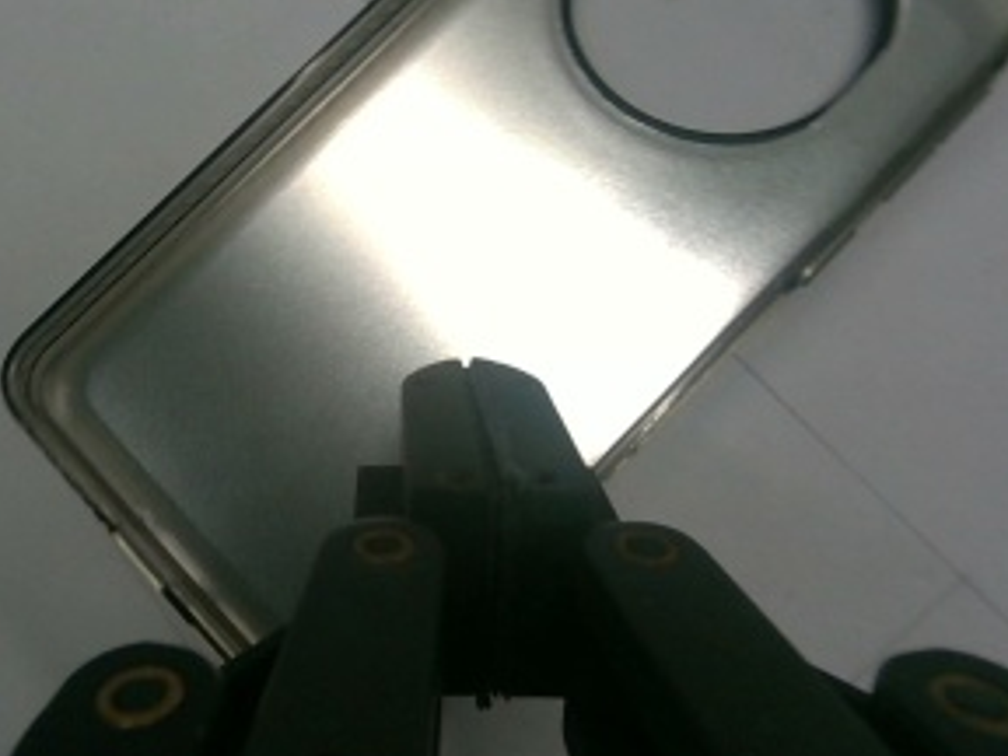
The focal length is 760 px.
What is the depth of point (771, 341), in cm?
11.6
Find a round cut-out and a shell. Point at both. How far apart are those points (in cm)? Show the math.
Round cut-out: at (729, 36), depth ≈ 12.8 cm
Shell: at (481, 194), depth ≈ 12.7 cm
Difference across the image ≈ 5.0 cm
Depth difference = 12.8 - 12.7 = 0.1 cm
Straight-line distance = √(difference across the image² + depth difference²) = √(5.0² + 0.1²) = 5.0 cm
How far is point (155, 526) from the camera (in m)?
0.121
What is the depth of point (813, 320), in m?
0.116
